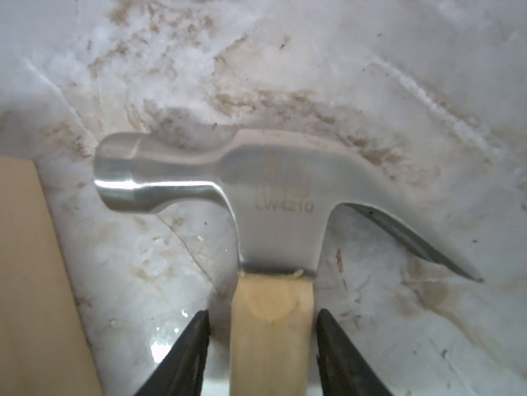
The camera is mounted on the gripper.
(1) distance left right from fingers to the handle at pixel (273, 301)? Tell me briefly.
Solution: Should be 0.3 cm right.
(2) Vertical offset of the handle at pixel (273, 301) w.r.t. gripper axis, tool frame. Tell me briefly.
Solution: About 2.8 cm up.
